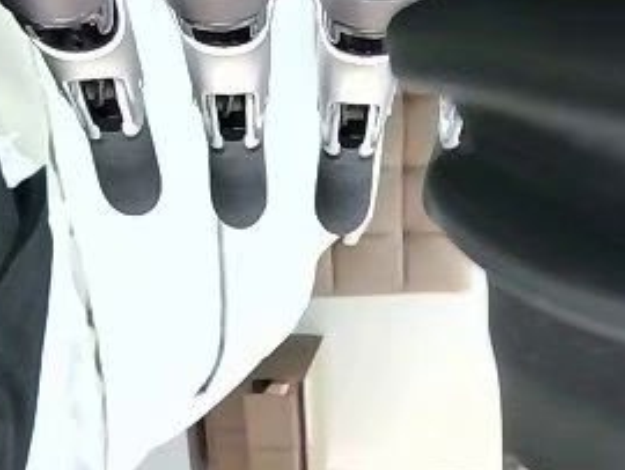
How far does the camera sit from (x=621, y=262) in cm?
6.3

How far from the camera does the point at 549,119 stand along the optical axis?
0.064m

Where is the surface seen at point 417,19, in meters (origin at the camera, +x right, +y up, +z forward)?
(0.009, 0.019, 0.070)

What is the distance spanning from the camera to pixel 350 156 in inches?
6.86

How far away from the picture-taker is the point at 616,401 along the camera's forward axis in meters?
0.070

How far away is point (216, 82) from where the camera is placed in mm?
161

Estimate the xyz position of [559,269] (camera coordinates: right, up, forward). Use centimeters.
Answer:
(2.2, -0.3, 6.6)

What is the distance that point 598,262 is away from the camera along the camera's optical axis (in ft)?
0.211

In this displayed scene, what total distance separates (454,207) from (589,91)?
0.023m

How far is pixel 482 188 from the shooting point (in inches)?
2.96

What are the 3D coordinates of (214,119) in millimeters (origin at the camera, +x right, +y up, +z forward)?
(-23, 26, 173)

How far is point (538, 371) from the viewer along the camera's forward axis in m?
0.076

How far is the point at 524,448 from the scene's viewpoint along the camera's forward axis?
8.6 cm
